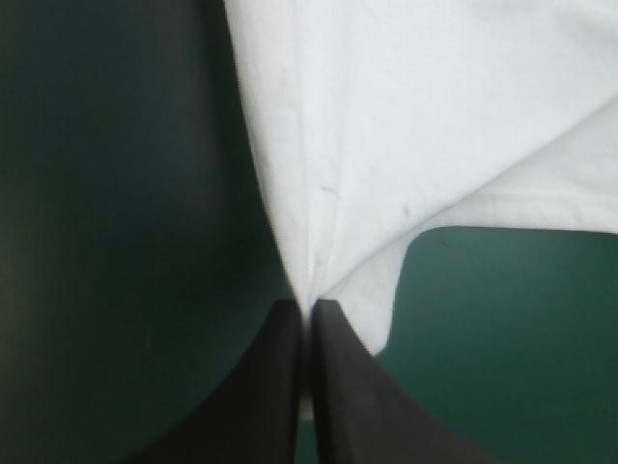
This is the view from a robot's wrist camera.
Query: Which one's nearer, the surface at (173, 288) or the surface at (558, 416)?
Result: The surface at (173, 288)
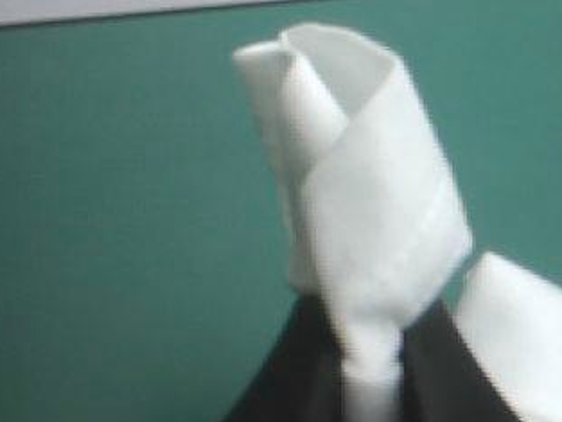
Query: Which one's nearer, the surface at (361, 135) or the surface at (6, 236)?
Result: The surface at (361, 135)
